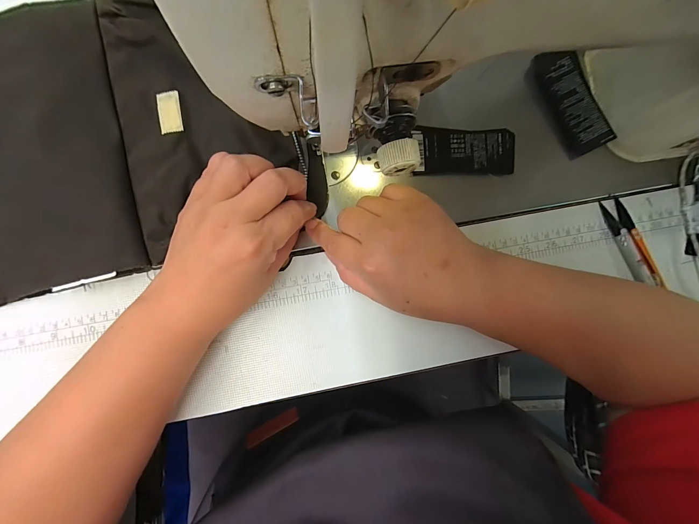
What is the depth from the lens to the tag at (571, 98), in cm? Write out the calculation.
Opposite edges: (545, 52), (591, 151)
True size across the line of sight ~ 10.0 cm
Size in the image = sqrt((591 - 545)**2 + (151 - 52)**2) = 109 px
Focal length ~ 300 px
Distance = focal length * true size / size in the image = 300 * 10.0 / 109 = 27.5 cm
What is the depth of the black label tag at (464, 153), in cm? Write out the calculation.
Opposite edges: (419, 149), (515, 150)
True size across the line of sight ~ 8.6 cm
Size in the image = sqrt((515 - 419)**2 + (150 - 149)**2) = 96 px
Distance = focal length * true size / size in the image = 300 * 8.6 / 96 = 26.9 cm
